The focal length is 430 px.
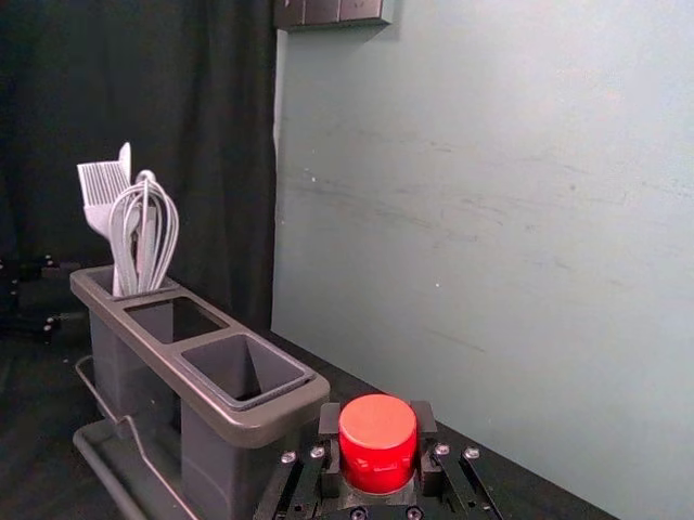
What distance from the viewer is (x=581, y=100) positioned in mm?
591

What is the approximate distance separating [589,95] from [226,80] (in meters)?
0.669

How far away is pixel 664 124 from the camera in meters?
0.539

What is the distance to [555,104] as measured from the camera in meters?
0.612

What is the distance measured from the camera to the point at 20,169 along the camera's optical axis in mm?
716

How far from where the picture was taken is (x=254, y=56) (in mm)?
890

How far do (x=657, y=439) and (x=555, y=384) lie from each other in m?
0.144

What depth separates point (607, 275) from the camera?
0.607 m

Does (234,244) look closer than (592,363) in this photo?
No

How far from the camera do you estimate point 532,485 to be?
39.7 cm

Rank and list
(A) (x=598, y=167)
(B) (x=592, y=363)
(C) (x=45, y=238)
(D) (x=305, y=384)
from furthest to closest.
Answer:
(C) (x=45, y=238) → (B) (x=592, y=363) → (A) (x=598, y=167) → (D) (x=305, y=384)

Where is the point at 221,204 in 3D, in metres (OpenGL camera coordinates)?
(-0.281, 0.129, -0.962)

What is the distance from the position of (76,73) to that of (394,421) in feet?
2.783

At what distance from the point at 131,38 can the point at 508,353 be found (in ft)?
2.834

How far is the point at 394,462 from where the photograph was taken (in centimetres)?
12.4

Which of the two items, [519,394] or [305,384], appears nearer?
[305,384]

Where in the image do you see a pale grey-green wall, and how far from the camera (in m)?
[488,195], 0.694 m

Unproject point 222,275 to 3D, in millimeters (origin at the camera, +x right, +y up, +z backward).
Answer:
(-295, -35, -1021)
